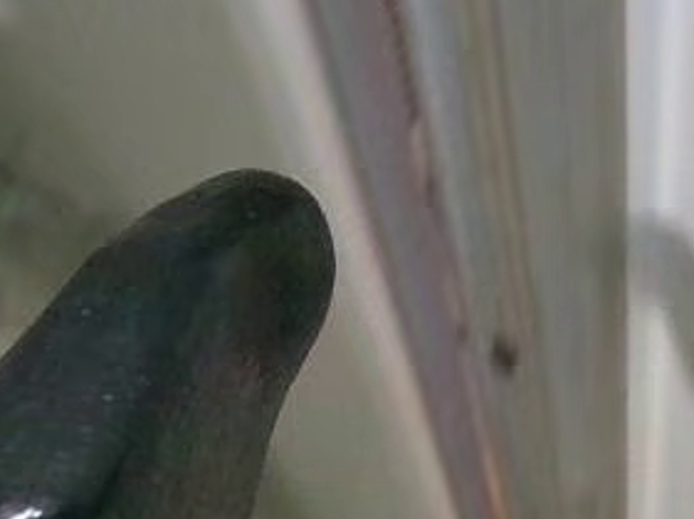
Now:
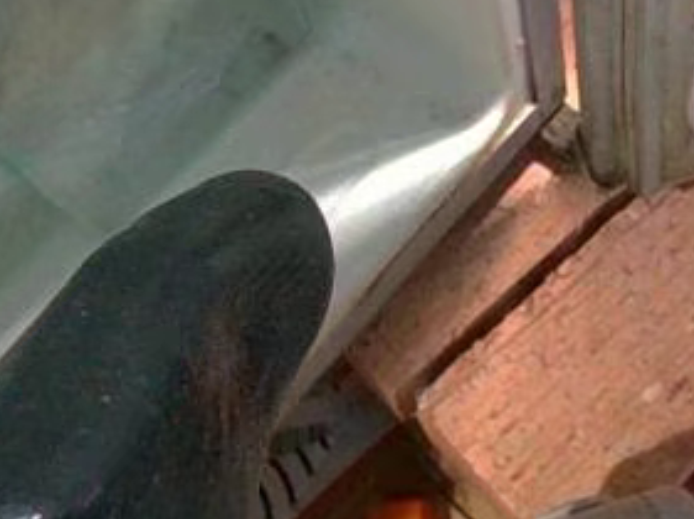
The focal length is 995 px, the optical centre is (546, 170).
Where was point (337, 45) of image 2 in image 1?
out of view
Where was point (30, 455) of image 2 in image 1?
on the gripper
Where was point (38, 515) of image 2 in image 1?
on the gripper
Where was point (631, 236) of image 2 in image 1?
out of view
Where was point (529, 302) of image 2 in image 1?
out of view
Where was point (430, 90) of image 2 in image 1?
out of view
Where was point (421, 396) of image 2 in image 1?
out of view
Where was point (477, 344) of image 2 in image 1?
out of view
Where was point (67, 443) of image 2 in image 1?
on the gripper
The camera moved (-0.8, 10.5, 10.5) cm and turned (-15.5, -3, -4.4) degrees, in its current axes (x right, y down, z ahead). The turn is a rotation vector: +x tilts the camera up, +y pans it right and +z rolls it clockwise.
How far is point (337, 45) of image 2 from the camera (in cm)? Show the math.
Match in image 1: out of view, so can't triangulate
Depth ≈ 39.0 cm
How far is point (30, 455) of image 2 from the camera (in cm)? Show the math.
Match in image 1: it moves with the camera, so can't triangulate
Depth ≈ 5.8 cm
